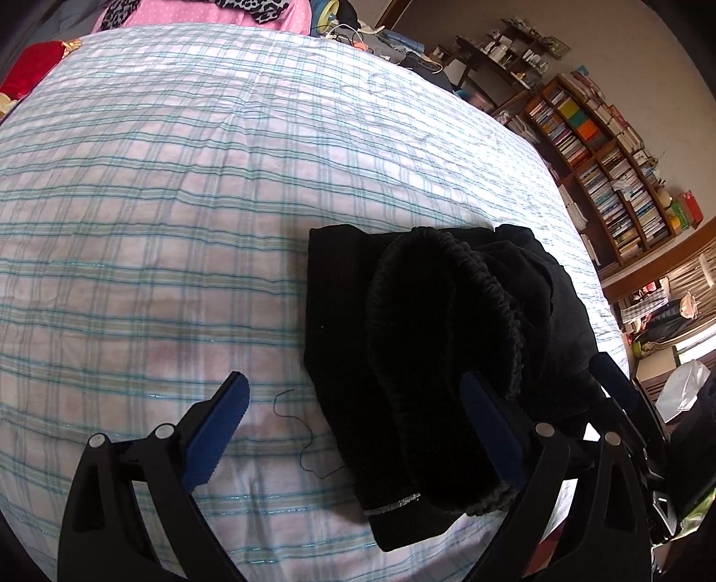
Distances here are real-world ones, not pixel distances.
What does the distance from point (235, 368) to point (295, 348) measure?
41mm

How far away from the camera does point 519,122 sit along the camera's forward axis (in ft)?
5.86

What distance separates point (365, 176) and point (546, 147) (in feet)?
8.30

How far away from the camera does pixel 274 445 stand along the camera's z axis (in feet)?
0.45

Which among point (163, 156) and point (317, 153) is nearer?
point (163, 156)

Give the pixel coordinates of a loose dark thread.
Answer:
(304,443)

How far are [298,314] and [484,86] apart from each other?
3456mm

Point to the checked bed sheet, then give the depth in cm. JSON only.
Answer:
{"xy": [179, 224], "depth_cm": 16.2}

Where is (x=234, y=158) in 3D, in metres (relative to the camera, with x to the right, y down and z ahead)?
(-0.106, -0.122, 0.206)

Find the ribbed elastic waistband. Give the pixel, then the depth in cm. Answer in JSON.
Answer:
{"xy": [483, 287], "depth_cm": 11.7}

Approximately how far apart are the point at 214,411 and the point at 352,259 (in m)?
0.12

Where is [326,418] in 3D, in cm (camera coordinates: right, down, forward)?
(-1.7, 7.5, 15.7)

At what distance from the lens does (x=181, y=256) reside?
155 mm

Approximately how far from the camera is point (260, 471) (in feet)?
0.40

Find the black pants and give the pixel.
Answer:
(430, 358)

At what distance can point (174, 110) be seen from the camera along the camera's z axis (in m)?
0.20

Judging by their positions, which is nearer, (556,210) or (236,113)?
(236,113)

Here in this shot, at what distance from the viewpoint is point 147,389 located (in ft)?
0.38

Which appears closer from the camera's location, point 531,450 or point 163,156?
point 531,450

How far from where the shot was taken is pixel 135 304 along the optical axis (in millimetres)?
130

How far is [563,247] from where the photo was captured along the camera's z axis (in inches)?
18.59
